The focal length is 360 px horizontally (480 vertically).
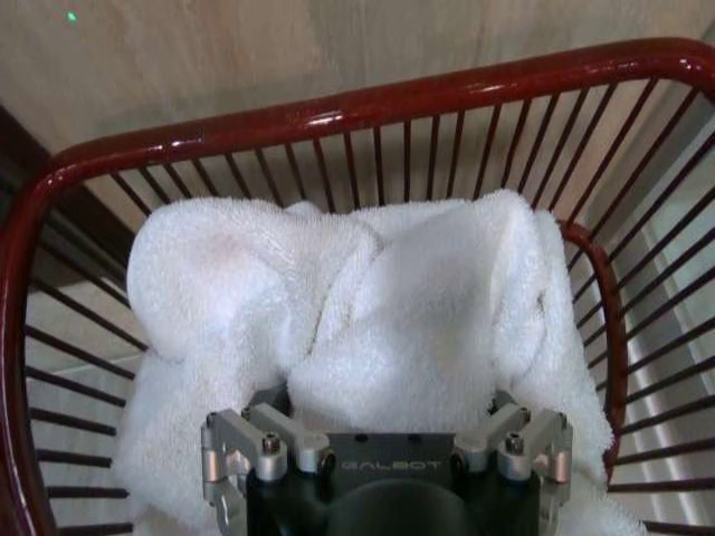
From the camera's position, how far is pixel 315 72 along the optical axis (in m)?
0.26

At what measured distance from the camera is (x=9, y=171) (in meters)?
0.26

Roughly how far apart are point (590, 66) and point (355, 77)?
147 millimetres

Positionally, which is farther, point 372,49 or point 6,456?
point 372,49

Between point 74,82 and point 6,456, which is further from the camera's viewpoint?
point 74,82

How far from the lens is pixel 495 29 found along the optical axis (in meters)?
0.25

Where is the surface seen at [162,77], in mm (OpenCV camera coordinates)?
(-134, -98, 242)

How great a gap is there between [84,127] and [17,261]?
3.61 inches

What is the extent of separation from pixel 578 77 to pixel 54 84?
325 mm

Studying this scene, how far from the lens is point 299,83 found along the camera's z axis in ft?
0.85

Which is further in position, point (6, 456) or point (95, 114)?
point (95, 114)

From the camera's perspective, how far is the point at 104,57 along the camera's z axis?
0.744ft

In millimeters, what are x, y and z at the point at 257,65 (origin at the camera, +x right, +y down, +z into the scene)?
(-71, -106, 246)

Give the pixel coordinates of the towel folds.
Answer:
(385, 408)

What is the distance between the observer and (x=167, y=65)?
237 millimetres

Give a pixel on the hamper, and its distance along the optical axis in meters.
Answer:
(334,112), 0.217 meters

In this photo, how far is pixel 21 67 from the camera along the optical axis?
0.736ft

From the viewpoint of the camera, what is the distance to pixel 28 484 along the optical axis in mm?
166

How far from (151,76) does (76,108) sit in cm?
5.8
